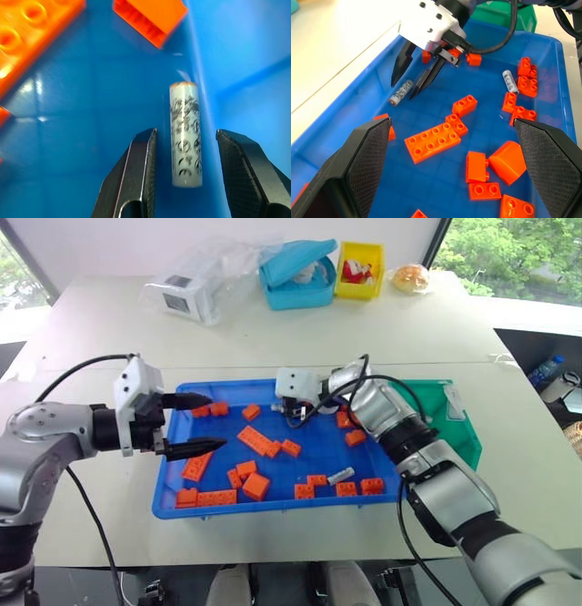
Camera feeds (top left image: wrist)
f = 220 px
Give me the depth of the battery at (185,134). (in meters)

0.095 meters

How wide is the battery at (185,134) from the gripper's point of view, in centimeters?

1.3 centimeters

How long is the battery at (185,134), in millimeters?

47 millimeters

